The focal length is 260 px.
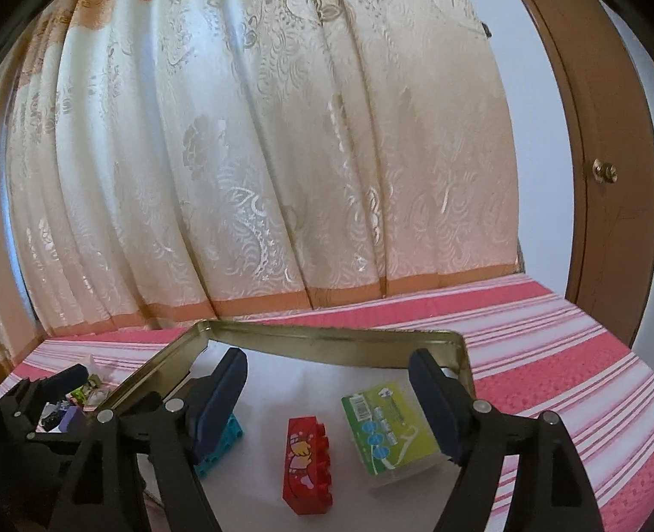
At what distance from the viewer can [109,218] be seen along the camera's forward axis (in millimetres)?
358

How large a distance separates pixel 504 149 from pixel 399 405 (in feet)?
1.204

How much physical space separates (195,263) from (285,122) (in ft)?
0.809

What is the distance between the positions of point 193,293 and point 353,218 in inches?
10.54

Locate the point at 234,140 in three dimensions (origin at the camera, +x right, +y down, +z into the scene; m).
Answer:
(-0.117, -0.163, 0.297)

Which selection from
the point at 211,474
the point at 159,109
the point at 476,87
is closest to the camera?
the point at 211,474

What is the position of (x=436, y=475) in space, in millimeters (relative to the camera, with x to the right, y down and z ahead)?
(71, 132, 118)

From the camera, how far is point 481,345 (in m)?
0.245

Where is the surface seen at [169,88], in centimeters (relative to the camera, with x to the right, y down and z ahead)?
(-23.7, -27.4, 27.8)

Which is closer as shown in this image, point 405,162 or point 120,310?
point 405,162

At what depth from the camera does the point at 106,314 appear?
386 millimetres

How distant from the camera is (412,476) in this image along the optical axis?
122 mm

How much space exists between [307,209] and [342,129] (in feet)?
0.393

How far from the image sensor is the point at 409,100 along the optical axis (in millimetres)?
275

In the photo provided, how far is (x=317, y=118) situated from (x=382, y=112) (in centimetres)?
8.1

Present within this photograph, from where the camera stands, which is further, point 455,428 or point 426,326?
point 426,326

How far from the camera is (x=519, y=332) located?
0.800 ft

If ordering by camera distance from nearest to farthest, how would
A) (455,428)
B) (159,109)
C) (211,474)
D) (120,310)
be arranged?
(455,428) → (211,474) → (159,109) → (120,310)

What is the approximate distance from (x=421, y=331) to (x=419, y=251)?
0.177m

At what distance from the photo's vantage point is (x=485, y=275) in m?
0.384

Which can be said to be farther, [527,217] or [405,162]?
[527,217]

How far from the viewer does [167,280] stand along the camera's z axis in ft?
1.207

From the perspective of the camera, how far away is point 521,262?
1.257 feet
